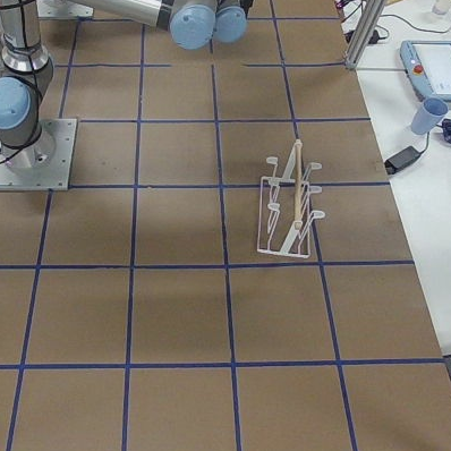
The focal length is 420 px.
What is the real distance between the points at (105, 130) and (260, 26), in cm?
70.6
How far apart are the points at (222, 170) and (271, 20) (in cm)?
69.5
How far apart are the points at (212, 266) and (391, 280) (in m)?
0.44
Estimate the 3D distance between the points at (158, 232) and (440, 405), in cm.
74.2
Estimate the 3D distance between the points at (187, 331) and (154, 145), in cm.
55.5
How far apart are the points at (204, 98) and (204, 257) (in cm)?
55.4
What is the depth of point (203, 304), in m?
1.01
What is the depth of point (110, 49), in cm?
145.8
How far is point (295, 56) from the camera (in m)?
1.44
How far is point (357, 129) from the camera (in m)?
1.27
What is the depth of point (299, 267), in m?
1.06
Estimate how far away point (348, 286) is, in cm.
103.1
